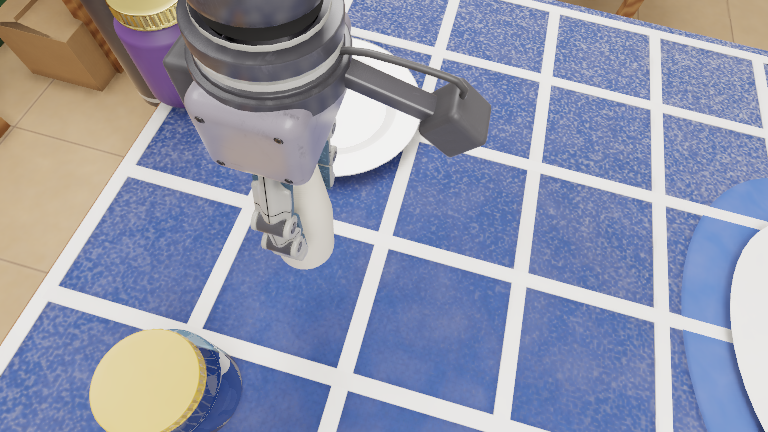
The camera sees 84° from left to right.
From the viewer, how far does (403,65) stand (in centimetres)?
17.3

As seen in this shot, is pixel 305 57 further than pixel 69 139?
No

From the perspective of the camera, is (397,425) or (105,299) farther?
(105,299)

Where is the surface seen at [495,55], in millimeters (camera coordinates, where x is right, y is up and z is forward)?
(157, 226, 603)

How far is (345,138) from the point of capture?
0.52 metres

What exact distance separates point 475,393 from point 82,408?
35.4 centimetres

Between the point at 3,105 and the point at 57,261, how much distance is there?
1397 mm

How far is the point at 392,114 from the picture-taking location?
0.53m

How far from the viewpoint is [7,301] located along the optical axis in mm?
1134

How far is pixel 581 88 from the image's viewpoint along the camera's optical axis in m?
0.58

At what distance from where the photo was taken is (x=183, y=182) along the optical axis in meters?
0.48

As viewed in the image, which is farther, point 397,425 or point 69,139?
point 69,139

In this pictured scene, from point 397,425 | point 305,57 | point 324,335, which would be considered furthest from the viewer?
point 324,335

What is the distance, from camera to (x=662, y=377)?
42.1 cm

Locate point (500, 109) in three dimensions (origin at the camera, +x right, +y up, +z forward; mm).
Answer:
(152, 139, 560)

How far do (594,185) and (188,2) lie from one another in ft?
1.61

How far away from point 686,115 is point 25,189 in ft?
5.37

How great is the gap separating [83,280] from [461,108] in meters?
0.43

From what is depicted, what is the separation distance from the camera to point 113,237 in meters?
0.45

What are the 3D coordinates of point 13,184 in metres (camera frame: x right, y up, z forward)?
(-1.109, 0.094, 1.282)

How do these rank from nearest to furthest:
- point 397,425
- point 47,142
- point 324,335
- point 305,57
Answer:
point 305,57
point 397,425
point 324,335
point 47,142

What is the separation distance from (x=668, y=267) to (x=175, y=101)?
23.49 inches

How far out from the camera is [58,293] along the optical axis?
1.371ft
